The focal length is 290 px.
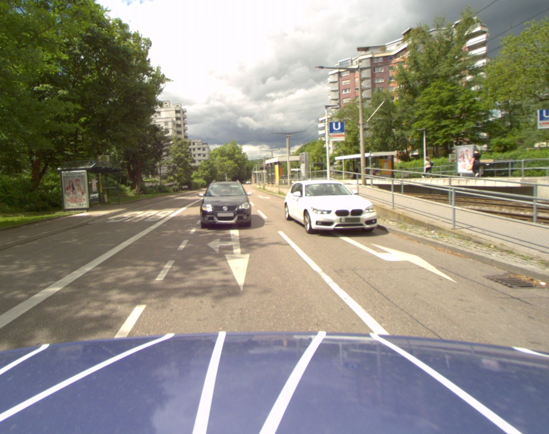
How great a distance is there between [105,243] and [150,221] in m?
4.32

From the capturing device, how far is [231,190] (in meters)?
10.0

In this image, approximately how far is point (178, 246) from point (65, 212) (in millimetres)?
11208

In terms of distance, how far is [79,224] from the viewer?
35.1ft

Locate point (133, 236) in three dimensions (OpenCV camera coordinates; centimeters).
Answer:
(-447, 64, 869)

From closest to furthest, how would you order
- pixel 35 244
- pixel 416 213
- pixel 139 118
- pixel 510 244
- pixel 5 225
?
pixel 510 244 → pixel 35 244 → pixel 416 213 → pixel 5 225 → pixel 139 118

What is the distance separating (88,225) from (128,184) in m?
30.6

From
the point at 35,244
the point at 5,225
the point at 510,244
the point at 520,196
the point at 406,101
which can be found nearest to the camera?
the point at 510,244

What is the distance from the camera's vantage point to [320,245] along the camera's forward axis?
7.53 metres

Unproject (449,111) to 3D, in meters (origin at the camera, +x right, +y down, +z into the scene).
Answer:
(24.62, -15.52, 46.86)

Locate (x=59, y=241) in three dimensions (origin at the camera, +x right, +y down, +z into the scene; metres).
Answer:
(-6.52, 0.78, 8.01)

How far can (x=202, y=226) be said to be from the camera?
917cm

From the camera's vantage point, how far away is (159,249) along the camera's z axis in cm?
705

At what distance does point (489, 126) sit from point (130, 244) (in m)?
53.3

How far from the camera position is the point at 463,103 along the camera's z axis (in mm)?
45176

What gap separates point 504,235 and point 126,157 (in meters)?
33.4

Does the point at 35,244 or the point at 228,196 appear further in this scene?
the point at 228,196

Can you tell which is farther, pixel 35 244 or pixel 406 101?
pixel 406 101

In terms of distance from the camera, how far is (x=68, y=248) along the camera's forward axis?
7.07 metres

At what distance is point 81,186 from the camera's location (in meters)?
13.9

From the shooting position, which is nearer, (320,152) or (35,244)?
(35,244)

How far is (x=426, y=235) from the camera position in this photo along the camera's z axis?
26.0 ft

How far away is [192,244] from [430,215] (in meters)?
6.71
